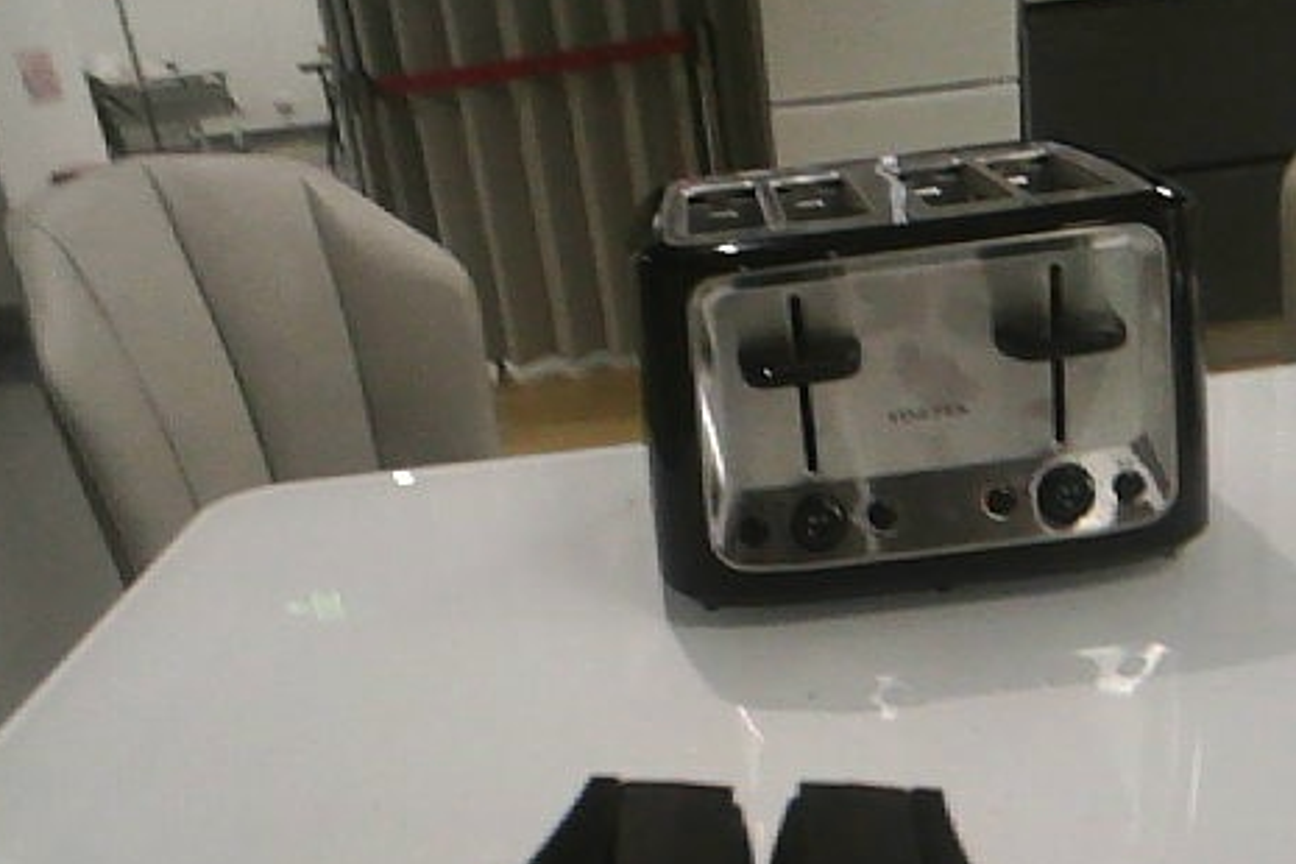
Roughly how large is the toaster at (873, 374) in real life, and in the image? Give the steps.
True size ≈ 24.5 cm
Opposite edges: (646, 395), (1196, 345)
Apparent size = √((1196 - 646)² + (395 - 345)²) = 552 px
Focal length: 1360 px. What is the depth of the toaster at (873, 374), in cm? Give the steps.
Distance from the camera = focal length · true size / apparent size = 1360 · 24.5 / 552 = 60.4 cm
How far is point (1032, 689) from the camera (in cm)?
56.3
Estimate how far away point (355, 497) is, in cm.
88.5
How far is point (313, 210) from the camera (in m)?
1.56
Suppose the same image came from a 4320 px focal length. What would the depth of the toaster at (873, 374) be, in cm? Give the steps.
Distance from the camera = focal length · true size / apparent size = 4320 · 24.5 / 552 = 191.7 cm
